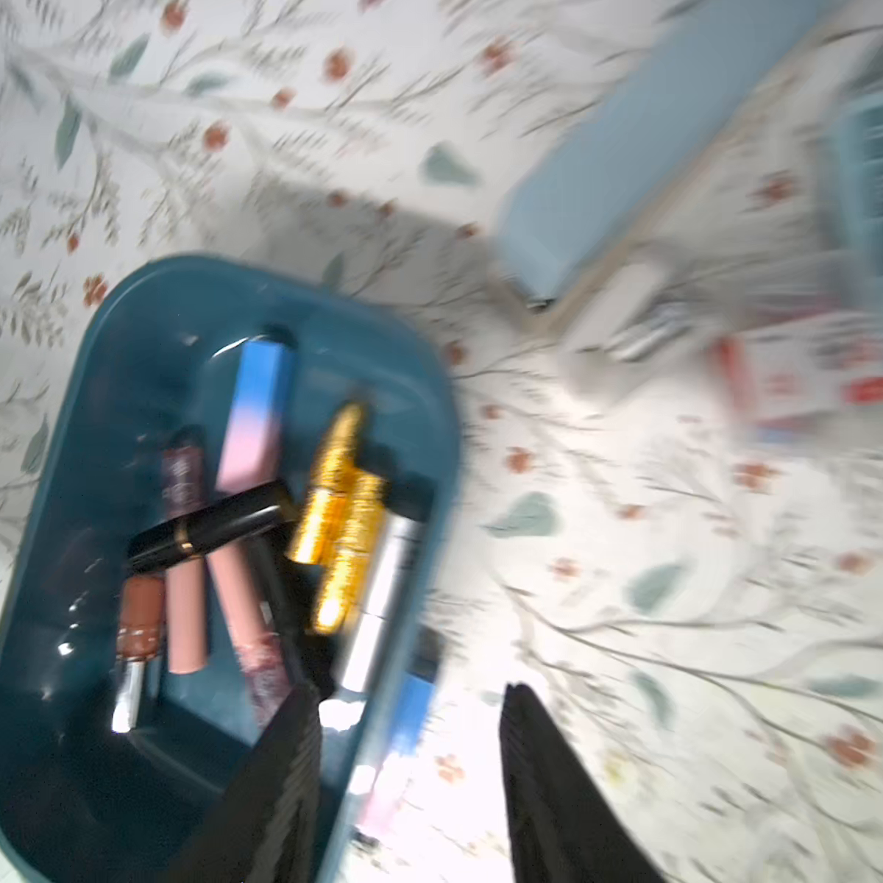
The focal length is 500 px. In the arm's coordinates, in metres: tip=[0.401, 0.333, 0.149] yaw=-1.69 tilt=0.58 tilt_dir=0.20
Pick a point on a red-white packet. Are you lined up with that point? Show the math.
Red-white packet: at (803, 375)
Where the gripper would land: (480, 578)
Gap right in the image ≈ 0.121 m
Gap up in the image ≈ 0.079 m
Image right, in the arm's axes = (cos(yaw), sin(yaw)) = (cos(-1.69), sin(-1.69)) = (-0.119, -0.993)
Image up, in the arm's axes = (-sin(yaw), cos(yaw)) = (0.993, -0.119)
Move = gap right × image right + gap up × image up = 0.121 × (-0.119, -0.993) + 0.079 × (0.993, -0.119) = (0.064, -0.130) m
Goal = tip + move = (0.401, 0.333) + (0.064, -0.130) = (0.465, 0.203) m
Distance to move = √(0.064² + (-0.130)²) = 0.145 m
Lined up (within 0.02 m)? 0.145 ≥ 0.02, so no
